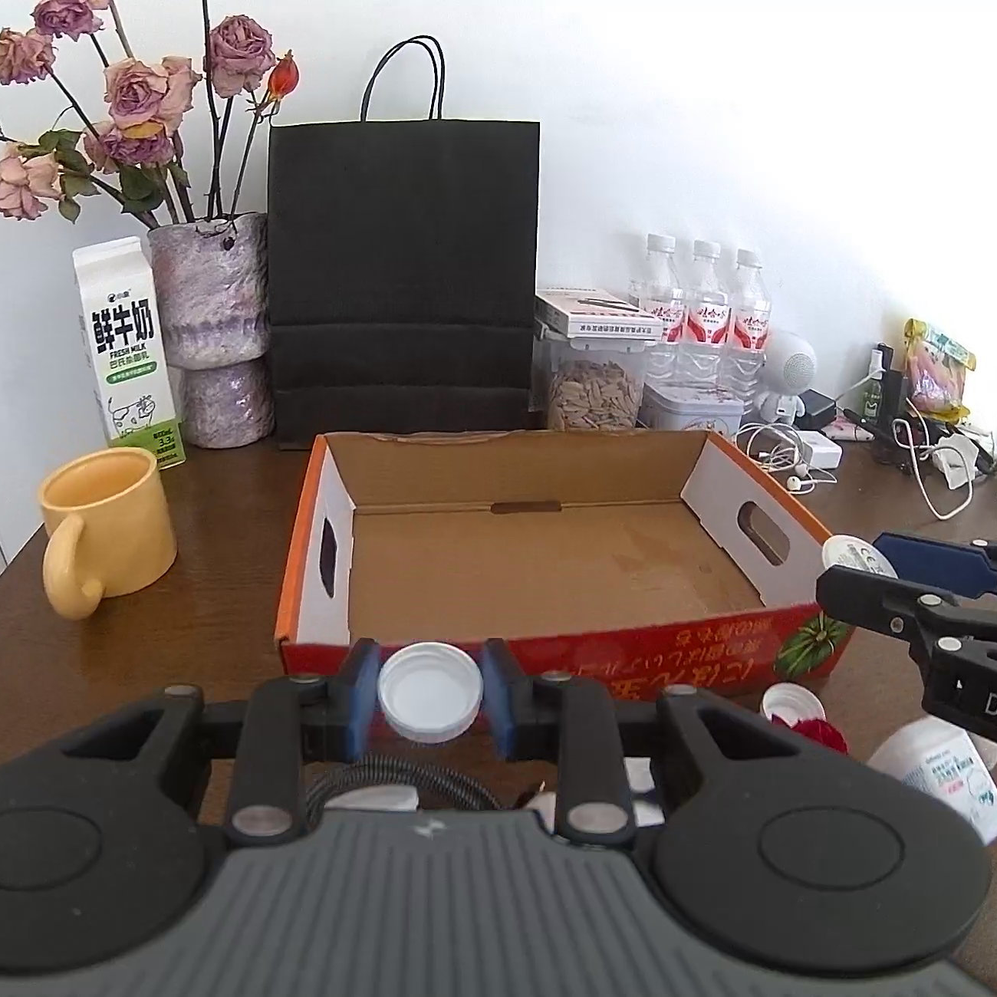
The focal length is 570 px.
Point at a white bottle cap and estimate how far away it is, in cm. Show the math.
Pixel: (428, 683)
Edge pixels: (378, 692), (482, 692)
Apparent span = 482 - 378 = 104 px
Actual span: about 2.2 cm
Distance = focal length * actual span / apparent span = 570 * 2.2 / 104 = 12.1 cm
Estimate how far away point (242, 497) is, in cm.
48.6
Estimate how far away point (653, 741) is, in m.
0.091
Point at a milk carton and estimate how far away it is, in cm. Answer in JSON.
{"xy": [113, 271], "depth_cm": 43.1}
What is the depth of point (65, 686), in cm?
28.6
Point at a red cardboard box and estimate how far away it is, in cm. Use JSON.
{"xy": [641, 562], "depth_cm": 40.2}
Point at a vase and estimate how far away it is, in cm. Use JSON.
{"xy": [211, 271], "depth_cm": 47.1}
